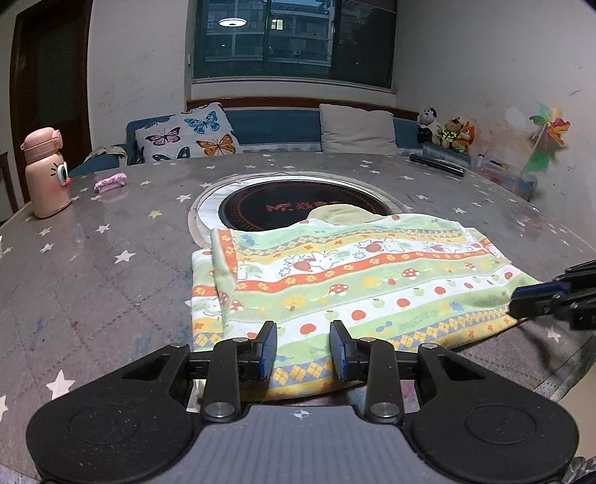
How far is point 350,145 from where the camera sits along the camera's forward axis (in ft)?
6.128

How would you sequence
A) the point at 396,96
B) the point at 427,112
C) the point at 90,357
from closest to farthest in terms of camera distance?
the point at 90,357 → the point at 427,112 → the point at 396,96

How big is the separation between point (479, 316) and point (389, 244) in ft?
0.338

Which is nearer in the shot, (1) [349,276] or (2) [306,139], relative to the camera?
(1) [349,276]

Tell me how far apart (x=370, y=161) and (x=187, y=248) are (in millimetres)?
514

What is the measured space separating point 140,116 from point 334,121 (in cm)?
140.4

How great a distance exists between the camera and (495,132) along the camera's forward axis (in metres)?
1.541

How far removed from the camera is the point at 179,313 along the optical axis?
7.64 inches

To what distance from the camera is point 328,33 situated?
2285 millimetres

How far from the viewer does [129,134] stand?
156.9 cm

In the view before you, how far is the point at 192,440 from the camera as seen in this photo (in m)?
0.045

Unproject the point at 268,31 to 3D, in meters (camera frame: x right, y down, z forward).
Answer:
(-0.293, -2.045, 2.165)

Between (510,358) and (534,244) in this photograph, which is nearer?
(510,358)

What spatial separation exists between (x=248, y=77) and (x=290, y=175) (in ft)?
7.342

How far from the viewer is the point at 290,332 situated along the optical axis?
0.535 feet

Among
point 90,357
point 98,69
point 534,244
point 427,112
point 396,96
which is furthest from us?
point 396,96

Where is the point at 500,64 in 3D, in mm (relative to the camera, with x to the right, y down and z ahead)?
(1399, -1282, 1291)

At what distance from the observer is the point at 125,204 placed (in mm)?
377

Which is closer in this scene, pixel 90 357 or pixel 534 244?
pixel 90 357

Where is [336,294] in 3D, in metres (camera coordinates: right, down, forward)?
(0.027, 0.037, 0.195)

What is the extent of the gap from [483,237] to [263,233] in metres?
0.263

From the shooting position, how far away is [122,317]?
0.183 metres

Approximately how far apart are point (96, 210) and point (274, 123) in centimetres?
167.7
